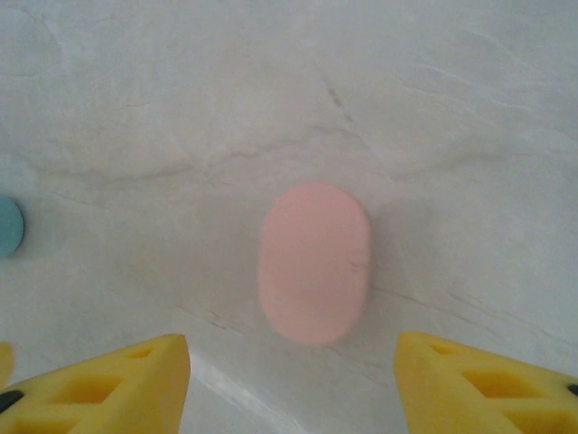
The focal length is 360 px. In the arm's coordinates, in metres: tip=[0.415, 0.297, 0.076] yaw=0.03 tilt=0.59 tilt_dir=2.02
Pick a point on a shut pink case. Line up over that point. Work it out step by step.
Shut pink case: at (314, 262)
Spot straight below the gripper: (317, 321)
Gap right in the image ≈ 0.000 m
Gap up in the image ≈ 0.022 m
Image right, in the arm's axes = (cos(yaw), sin(yaw)) = (cos(0.03), sin(0.03)) = (1.000, 0.030)
Image up, in the arm's axes = (-sin(yaw), cos(yaw)) = (-0.030, 1.000)
Move = gap right × image right + gap up × image up = 0.000 × (1.000, 0.030) + 0.022 × (-0.030, 1.000) = (-0.001, 0.022) m
Goal = tip + move = (0.415, 0.297) + (-0.001, 0.022) = (0.414, 0.319) m
Distance to move = √((-0.001)² + 0.022²) = 0.022 m
Lined up already (within 0.02 m)? 0.022 ≥ 0.02, so no
